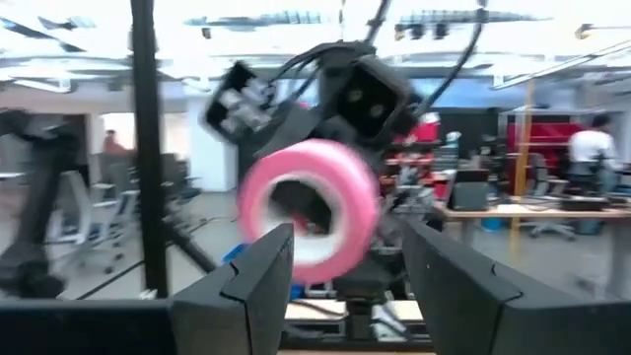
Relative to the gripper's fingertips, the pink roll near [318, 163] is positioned 1 centimeter left, 1 centimeter up and 4 centimeters forward.
